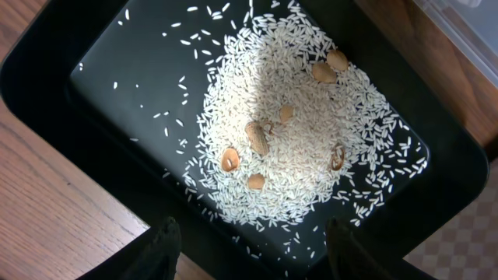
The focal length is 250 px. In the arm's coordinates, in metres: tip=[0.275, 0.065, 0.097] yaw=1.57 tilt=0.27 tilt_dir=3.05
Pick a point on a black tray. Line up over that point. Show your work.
Black tray: pixel (57, 40)
Going straight down, the gripper lands at: (246, 159)
Error right in the picture ≈ -0.119 m
Error up in the picture ≈ 0.083 m
Picture right, in the arm's axes = (cos(yaw), sin(yaw)) = (cos(1.57), sin(1.57)) = (0.001, 1.000)
Picture up, in the arm's axes = (-sin(yaw), cos(yaw)) = (-1.000, 0.001)
Move = error right · picture right + error up · picture up = -0.119 · (0.001, 1.000) + 0.083 · (-1.000, 0.001) = (-0.083, -0.119) m
Target = tip + move = (0.275, 0.065) + (-0.083, -0.119) = (0.192, -0.054) m
Distance to move = √((-0.083)² + (-0.119)²) = 0.145 m
Already lined up (within 0.02 m)? 0.145 ≥ 0.02, so no
